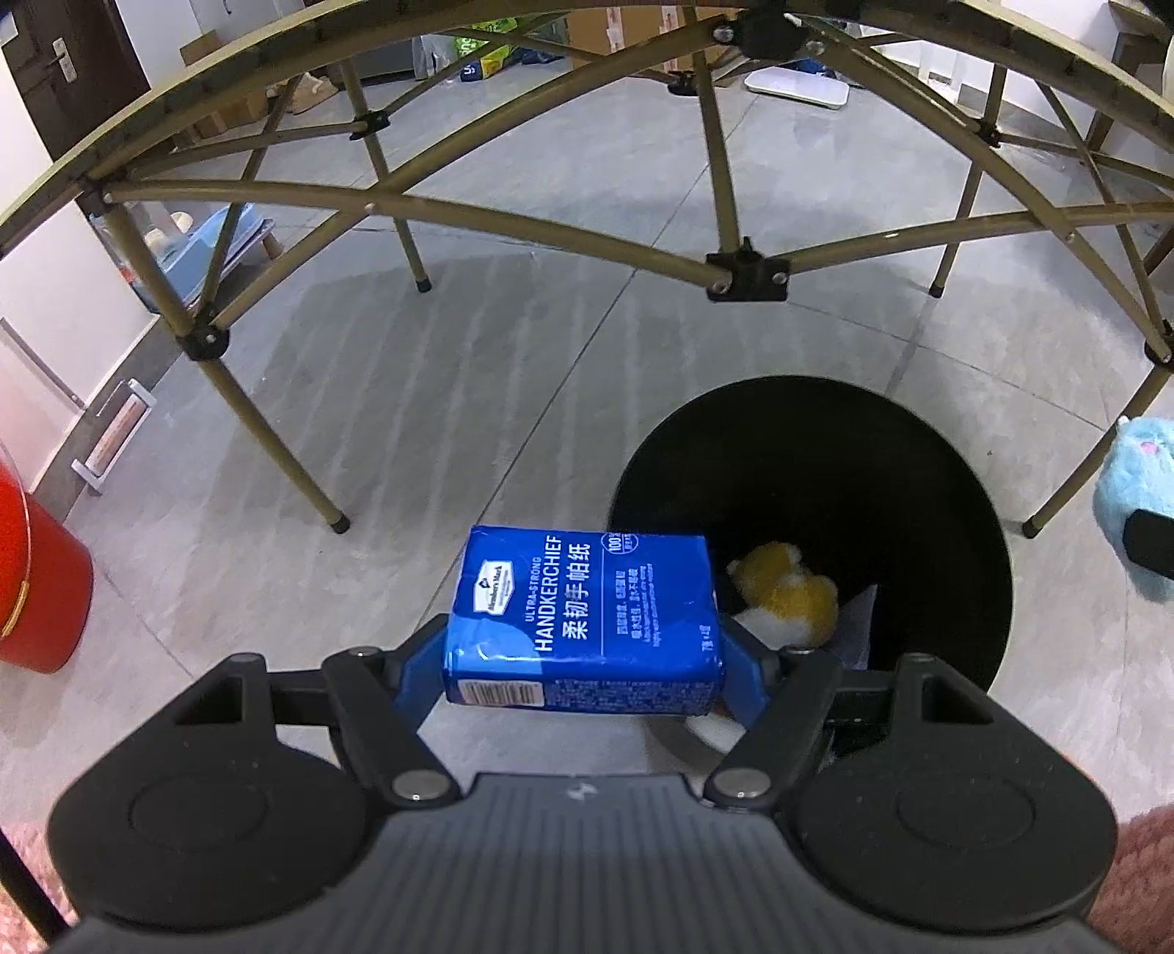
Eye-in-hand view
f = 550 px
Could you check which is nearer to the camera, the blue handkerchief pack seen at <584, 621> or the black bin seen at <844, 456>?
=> That's the blue handkerchief pack.
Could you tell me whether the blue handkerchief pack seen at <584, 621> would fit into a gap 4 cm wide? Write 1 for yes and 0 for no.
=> 0
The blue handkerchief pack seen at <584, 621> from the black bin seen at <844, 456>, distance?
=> It comes to 27 cm.
